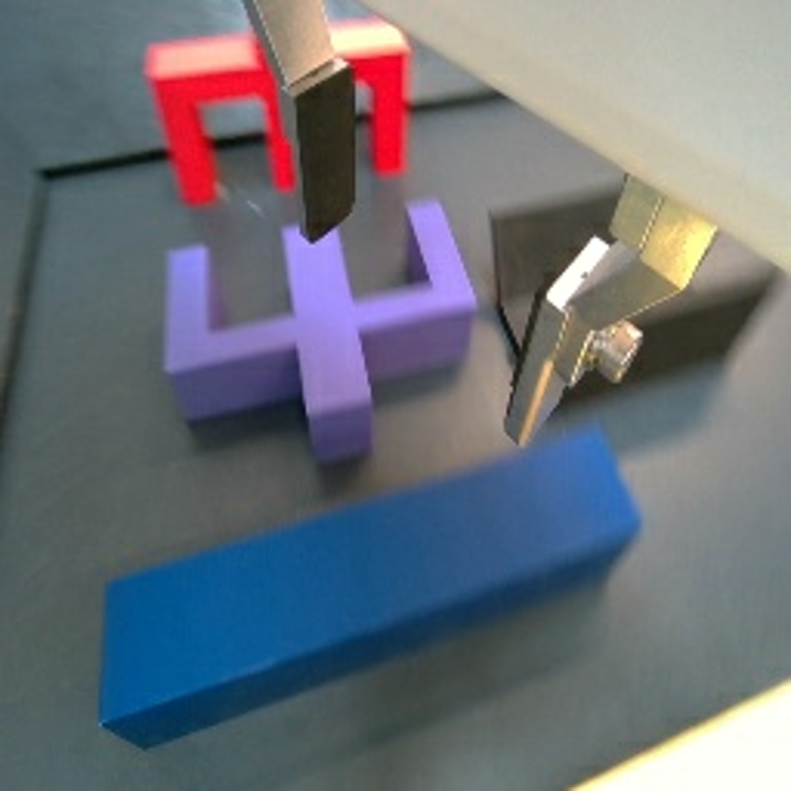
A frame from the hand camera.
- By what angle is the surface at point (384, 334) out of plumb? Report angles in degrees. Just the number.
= 2
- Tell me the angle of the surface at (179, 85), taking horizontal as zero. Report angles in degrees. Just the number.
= 88
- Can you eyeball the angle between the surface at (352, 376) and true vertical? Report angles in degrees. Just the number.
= 90
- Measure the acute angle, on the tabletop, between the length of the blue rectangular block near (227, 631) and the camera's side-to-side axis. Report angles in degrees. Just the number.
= 16
